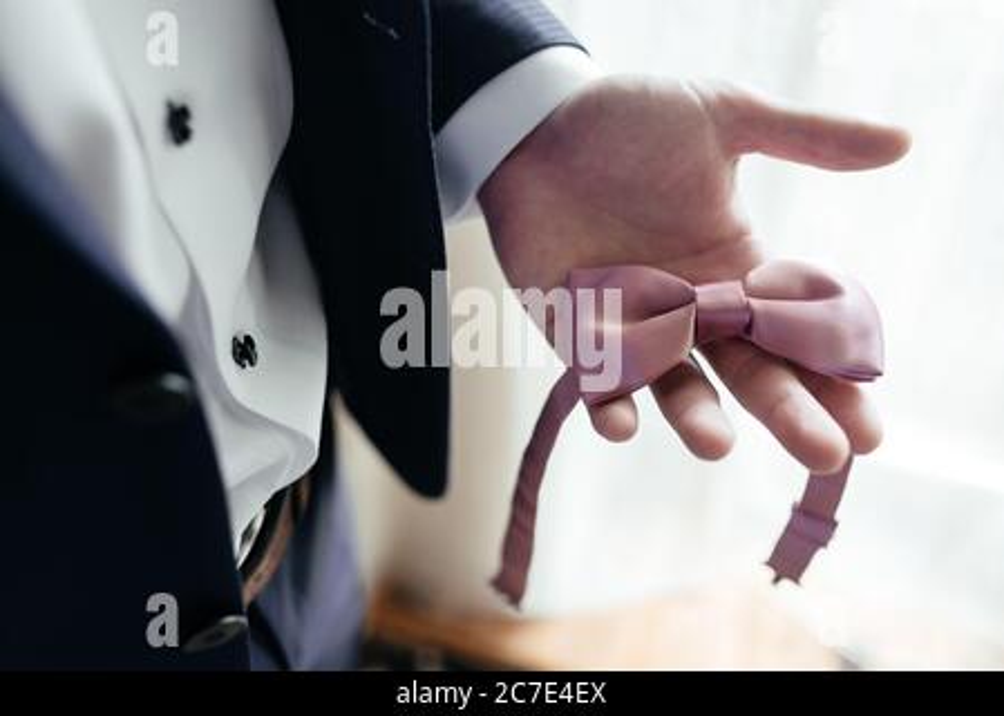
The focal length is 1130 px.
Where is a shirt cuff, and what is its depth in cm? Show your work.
Position in the image: (504, 121)
Opposite edges: (439, 200), (575, 48)
Apparent size = √((575 − 439)² + (200 − 48)²) = 204 px
Real size ≈ 7.5 cm
Depth = focal length × real size ÷ apparent size = 1130 × 7.5 ÷ 204 = 41.5 cm
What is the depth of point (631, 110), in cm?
40.8
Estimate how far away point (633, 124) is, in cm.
41.0
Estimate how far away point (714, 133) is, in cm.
40.5
